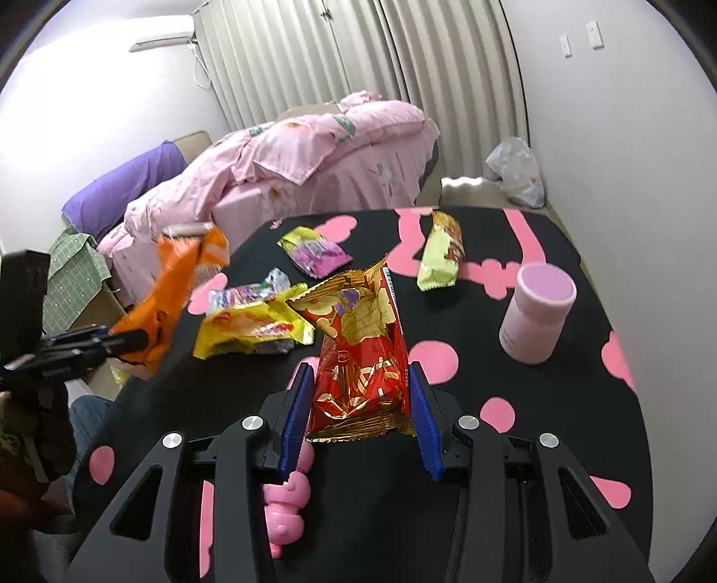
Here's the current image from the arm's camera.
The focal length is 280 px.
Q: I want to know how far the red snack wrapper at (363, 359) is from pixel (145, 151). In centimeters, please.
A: 267 cm.
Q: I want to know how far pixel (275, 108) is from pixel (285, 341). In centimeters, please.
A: 266 cm.
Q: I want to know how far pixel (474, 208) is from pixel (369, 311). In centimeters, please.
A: 37 cm.
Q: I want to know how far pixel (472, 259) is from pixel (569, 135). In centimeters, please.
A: 119 cm.
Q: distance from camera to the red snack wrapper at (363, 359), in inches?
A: 5 in.
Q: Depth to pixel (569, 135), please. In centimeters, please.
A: 81 cm.
